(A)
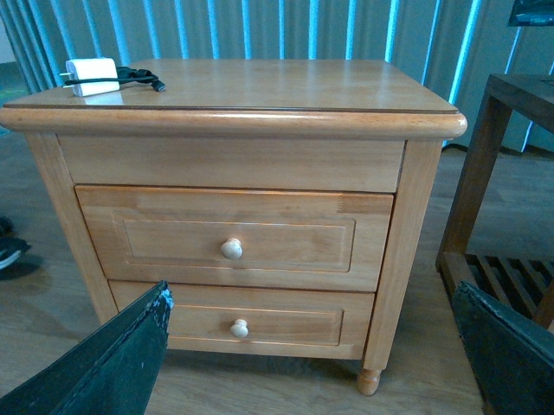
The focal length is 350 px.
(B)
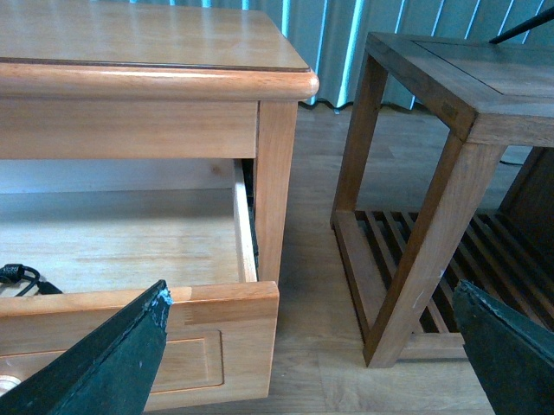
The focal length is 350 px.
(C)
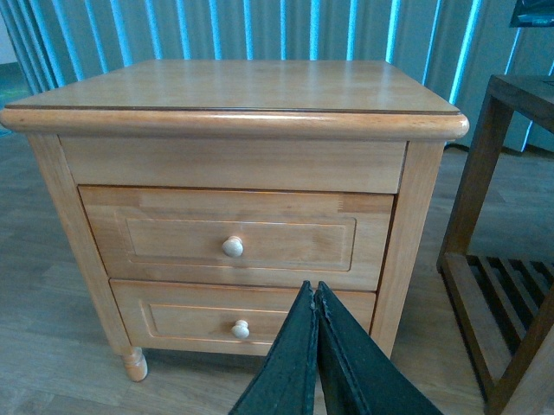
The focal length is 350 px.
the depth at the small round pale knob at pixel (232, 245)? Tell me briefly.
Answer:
It's 41.0 centimeters away.
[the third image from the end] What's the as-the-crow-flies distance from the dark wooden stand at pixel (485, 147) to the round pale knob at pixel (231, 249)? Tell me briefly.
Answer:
Straight line: 58.1 centimeters.
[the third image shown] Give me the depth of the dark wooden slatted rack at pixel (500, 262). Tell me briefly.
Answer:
About 82.2 centimeters from the camera.
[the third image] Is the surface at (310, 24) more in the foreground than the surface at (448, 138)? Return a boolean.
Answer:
false
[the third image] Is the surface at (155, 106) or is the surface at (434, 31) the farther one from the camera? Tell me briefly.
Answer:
That would be the surface at (434, 31).
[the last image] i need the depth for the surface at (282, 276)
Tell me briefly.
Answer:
It's roughly 45.3 centimeters from the lens.
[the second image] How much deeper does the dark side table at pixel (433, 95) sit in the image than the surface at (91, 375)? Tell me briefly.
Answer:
Around 34.9 centimeters deeper.
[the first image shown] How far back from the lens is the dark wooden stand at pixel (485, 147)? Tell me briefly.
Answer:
About 69.3 centimeters.
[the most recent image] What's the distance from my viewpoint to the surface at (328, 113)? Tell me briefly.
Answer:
It's roughly 33.2 centimeters from the lens.
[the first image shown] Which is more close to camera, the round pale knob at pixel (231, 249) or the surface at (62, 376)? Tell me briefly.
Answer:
It looks like the surface at (62, 376) is nearer.
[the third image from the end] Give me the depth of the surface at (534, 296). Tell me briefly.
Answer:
Close to 74.6 centimeters.
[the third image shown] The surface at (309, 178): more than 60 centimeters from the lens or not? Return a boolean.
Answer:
false
